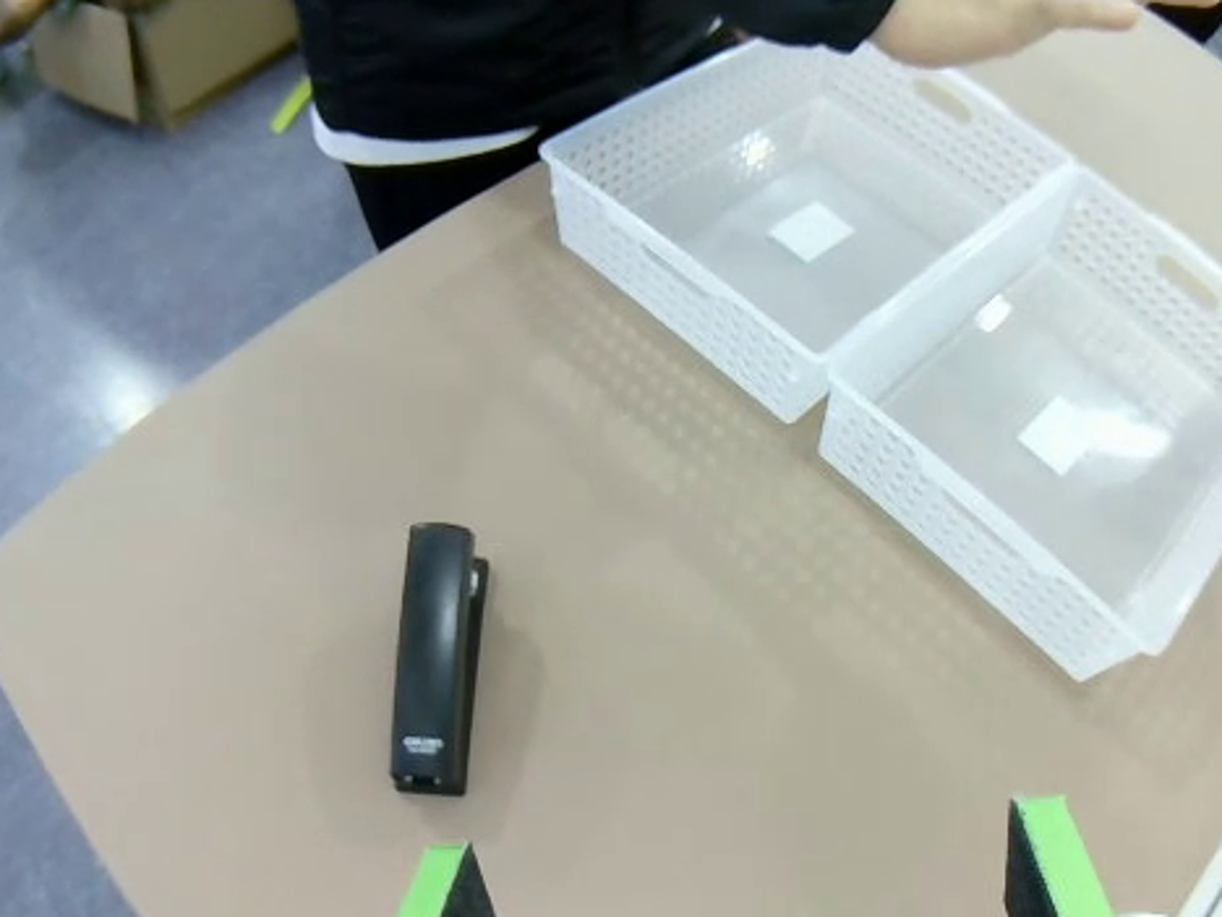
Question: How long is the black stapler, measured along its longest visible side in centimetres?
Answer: From one end to the other, the black stapler is roughly 11.8 centimetres.

